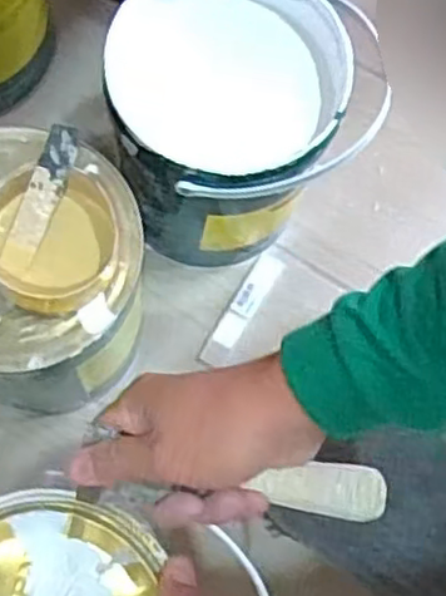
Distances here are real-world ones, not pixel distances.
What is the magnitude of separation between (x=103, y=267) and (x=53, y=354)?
0.201ft

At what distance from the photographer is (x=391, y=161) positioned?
2.485 ft

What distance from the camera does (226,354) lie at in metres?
0.71

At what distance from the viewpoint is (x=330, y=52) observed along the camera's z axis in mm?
599

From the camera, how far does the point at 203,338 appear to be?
712 mm

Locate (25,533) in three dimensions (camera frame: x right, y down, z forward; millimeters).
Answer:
(-112, 133, 470)

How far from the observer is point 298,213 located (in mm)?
742

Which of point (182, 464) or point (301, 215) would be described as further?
point (301, 215)

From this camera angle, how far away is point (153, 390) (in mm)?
462

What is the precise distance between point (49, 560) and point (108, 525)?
0.125 ft

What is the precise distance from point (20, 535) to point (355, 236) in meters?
0.41

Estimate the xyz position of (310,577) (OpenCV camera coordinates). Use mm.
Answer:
(66, 215, 662)

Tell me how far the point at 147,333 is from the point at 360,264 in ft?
0.66

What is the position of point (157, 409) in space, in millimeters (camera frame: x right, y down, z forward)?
(-36, 60, 454)

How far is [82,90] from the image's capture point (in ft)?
2.54

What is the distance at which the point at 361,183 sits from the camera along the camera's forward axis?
0.75 meters

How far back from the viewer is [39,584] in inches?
18.35

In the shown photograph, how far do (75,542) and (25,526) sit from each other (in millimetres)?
30

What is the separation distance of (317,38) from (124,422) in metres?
0.32
